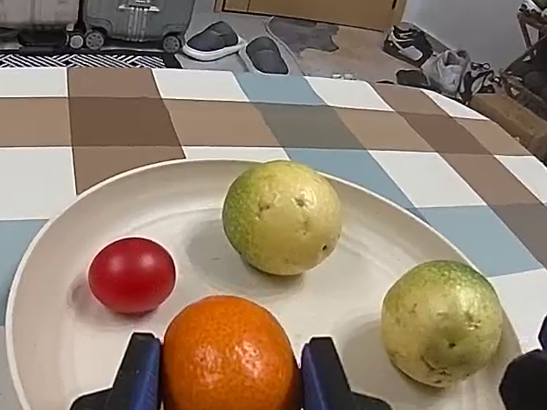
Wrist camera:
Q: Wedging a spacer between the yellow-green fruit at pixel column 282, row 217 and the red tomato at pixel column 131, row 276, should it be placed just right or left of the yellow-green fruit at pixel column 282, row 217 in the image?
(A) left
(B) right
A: A
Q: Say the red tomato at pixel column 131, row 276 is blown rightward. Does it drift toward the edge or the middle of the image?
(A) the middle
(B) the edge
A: A
